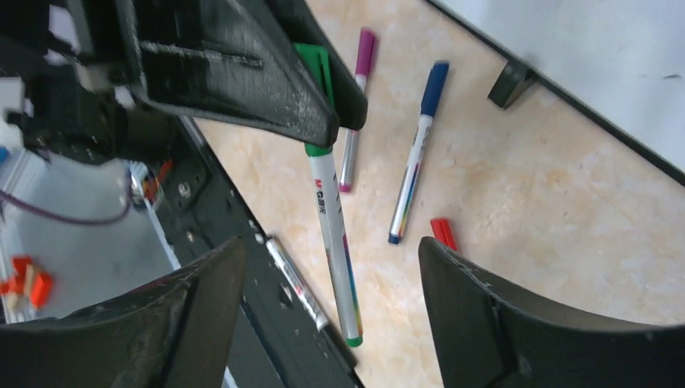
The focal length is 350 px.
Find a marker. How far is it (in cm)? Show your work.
Position in the image: (439, 72)
Opposite edges: (392, 243), (441, 61)
Size in the image = √((441 − 392)² + (243 − 61)²) = 188 px
Real size ≈ 14.1 cm
Depth = focal length × real size ÷ size in the image = 350 × 14.1 ÷ 188 = 26.2 cm
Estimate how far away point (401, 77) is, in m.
0.28
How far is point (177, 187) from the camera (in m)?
0.41
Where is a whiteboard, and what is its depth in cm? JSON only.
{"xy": [603, 46], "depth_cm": 17.6}
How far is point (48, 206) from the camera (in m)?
0.61
